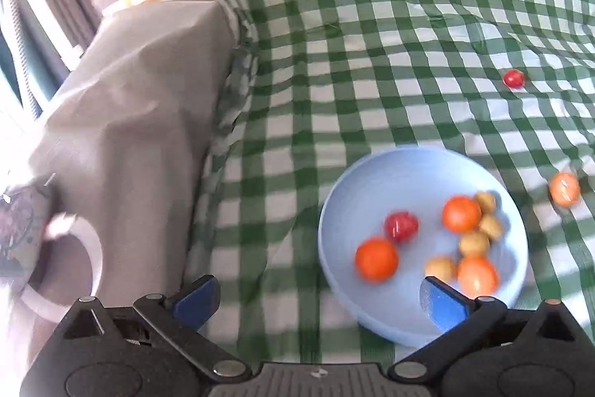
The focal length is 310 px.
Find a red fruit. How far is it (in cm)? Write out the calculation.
Pixel: (400, 225)
Endpoints: (384, 226), (418, 226)
Size in pixels = 418 - 384 = 34 px
Actual size ≈ 3.1 cm
Depth = focal length * actual size / size in pixels = 310 * 3.1 / 34 = 28.3 cm
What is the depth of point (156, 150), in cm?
23.3
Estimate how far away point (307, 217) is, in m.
0.297
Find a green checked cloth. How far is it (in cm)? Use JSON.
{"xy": [377, 39], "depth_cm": 44.5}
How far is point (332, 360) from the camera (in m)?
0.231
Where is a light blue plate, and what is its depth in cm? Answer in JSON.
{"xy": [414, 179], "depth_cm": 30.9}
